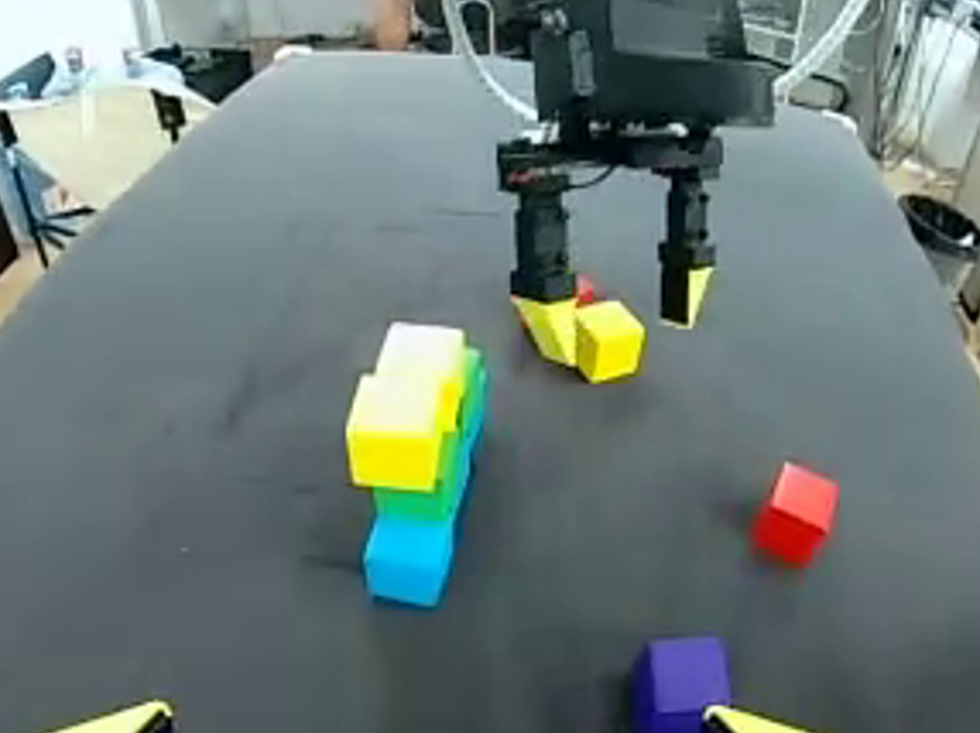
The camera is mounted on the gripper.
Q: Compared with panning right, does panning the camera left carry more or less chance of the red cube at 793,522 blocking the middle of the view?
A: less
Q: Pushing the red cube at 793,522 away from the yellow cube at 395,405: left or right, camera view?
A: right
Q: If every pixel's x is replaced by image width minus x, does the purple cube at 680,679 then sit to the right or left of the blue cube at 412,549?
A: left
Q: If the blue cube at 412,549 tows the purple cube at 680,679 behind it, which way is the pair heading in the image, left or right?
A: left
